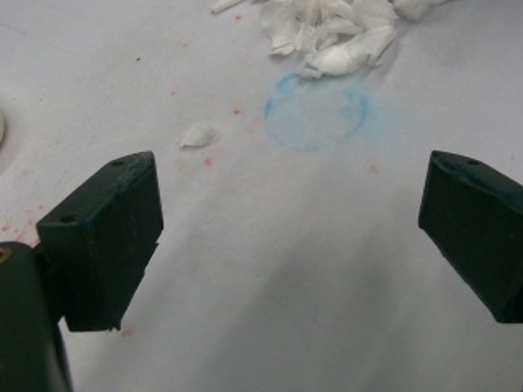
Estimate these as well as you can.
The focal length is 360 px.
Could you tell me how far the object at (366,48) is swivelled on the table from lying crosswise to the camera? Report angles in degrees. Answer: 26°
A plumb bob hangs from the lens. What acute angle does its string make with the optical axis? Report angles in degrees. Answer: 33°
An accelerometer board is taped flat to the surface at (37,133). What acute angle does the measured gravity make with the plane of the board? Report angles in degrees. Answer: 90°
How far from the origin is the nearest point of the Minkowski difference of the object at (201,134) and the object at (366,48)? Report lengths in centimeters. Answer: 4.8 cm
